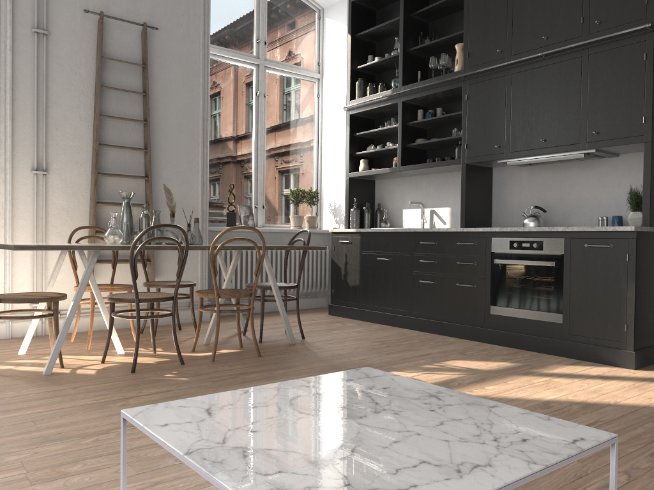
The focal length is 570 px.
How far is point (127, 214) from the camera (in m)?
4.139
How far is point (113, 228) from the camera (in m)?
3.839
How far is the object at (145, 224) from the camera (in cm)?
417.1
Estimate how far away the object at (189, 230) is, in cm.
437.5
